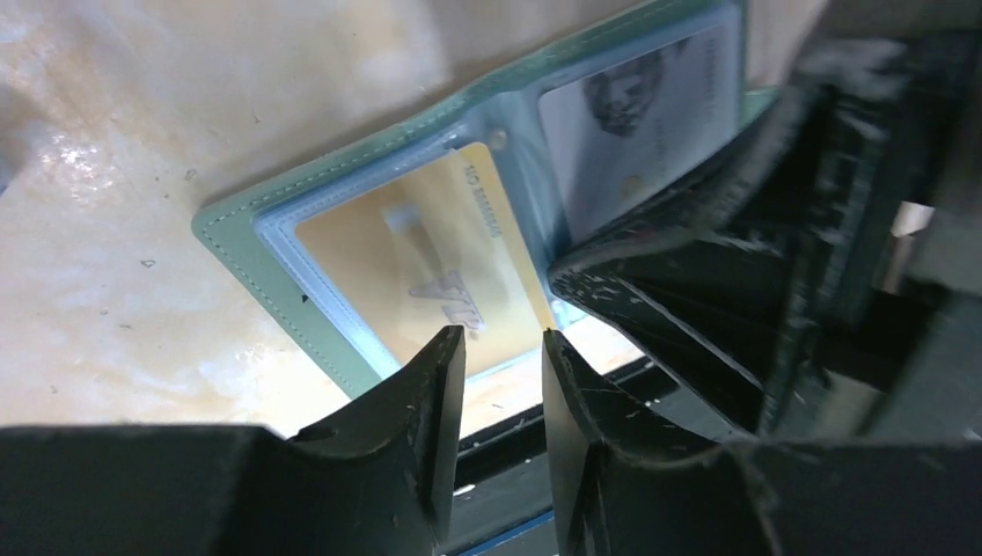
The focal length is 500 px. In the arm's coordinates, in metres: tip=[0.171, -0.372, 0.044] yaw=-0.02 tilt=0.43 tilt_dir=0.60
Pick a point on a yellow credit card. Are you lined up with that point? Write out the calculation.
Yellow credit card: at (417, 249)
Going straight down, the gripper lands at: (479, 306)
Offset right in the picture ≈ -0.019 m
Offset up in the picture ≈ 0.026 m
Picture right, in the arm's axes = (cos(yaw), sin(yaw)) = (cos(-0.02), sin(-0.02)) = (1.000, -0.020)
Picture up, in the arm's axes = (-sin(yaw), cos(yaw)) = (0.020, 1.000)
Move = offset right × picture right + offset up × picture up = -0.019 × (1.000, -0.020) + 0.026 × (0.020, 1.000) = (-0.018, 0.026) m
Goal = tip + move = (0.171, -0.372) + (-0.018, 0.026) = (0.153, -0.346) m
Distance to move = √((-0.018)² + 0.026²) = 0.032 m
Lined up (within 0.02 m)? 0.032 ≥ 0.02, so no
